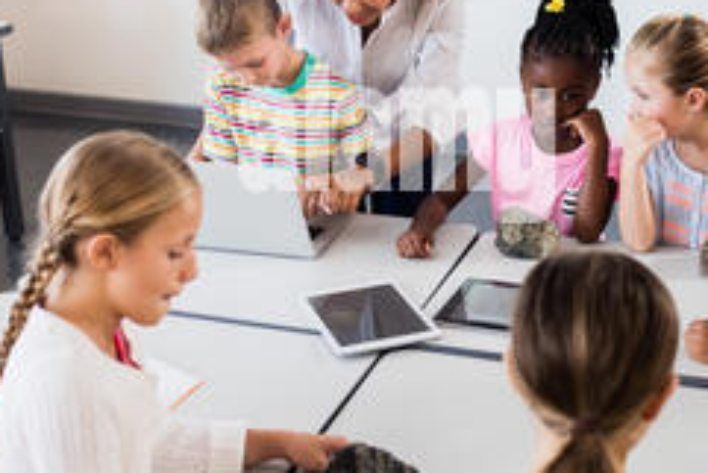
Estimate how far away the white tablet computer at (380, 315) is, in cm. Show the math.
Edge pixels: (307, 300), (436, 335)
Physical size ≈ 22.7 cm
Size in pixels = sqrt((436 - 307)^2 + (335 - 300)^2) = 134 px
Focal length ≈ 1230 px
Distance = focal length * physical size / size in pixels = 1230 * 22.7 / 134 = 208.4 cm
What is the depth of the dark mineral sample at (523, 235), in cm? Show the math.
Edge pixels: (495, 235), (560, 235)
Physical size ≈ 12.5 cm
Size in pixels = 560 - 495 = 65 px
Distance = focal length * physical size / size in pixels = 1230 * 12.5 / 65 = 236.5 cm
